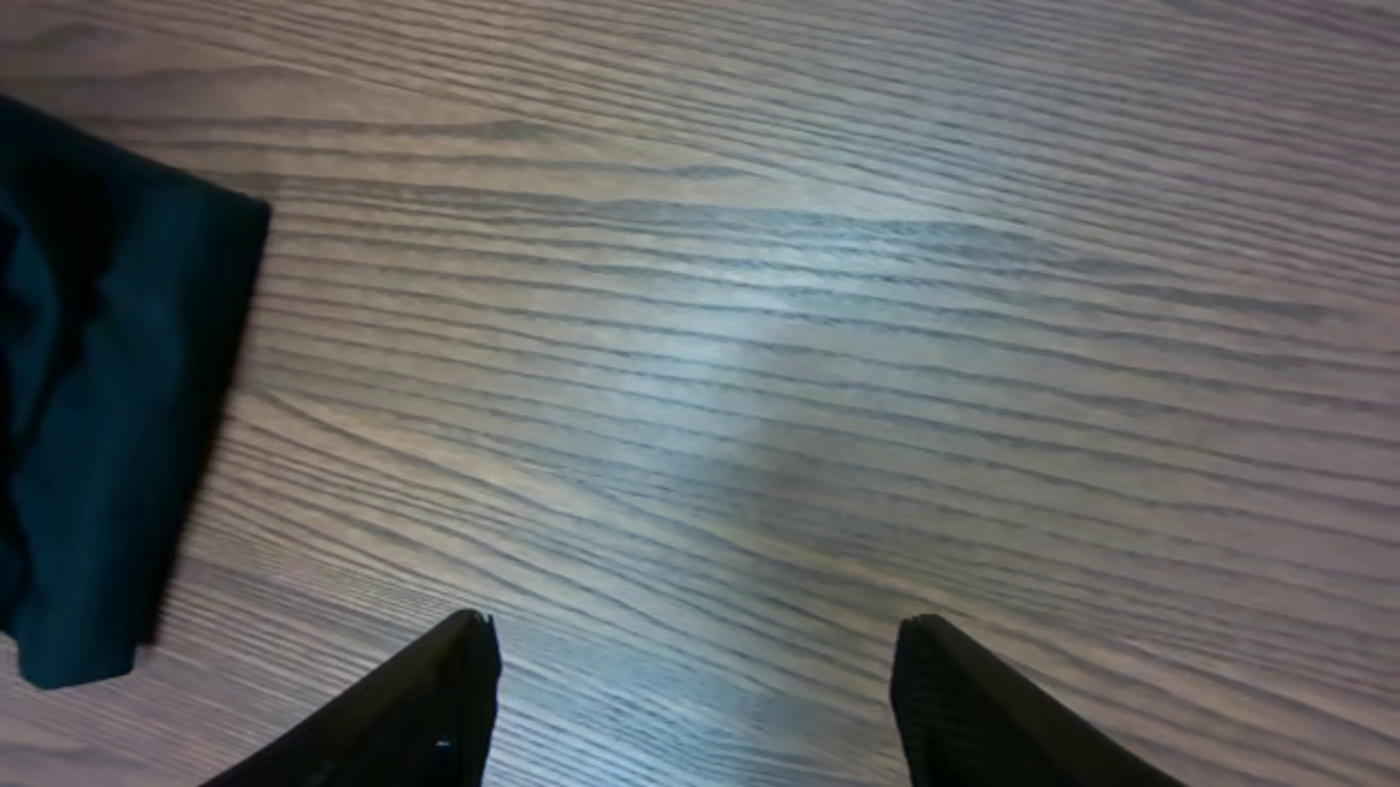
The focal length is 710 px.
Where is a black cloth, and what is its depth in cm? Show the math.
Position in the image: (127, 239)
Edges: (134, 156), (134, 648)
Size in the image = 648 - 156 = 492 px
Real size ≈ 18.7 cm
Distance = focal length * real size / size in the image = 710 * 18.7 / 492 = 27.0 cm
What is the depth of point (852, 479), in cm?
24.2
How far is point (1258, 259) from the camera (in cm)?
22.2
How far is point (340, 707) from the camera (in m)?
0.066
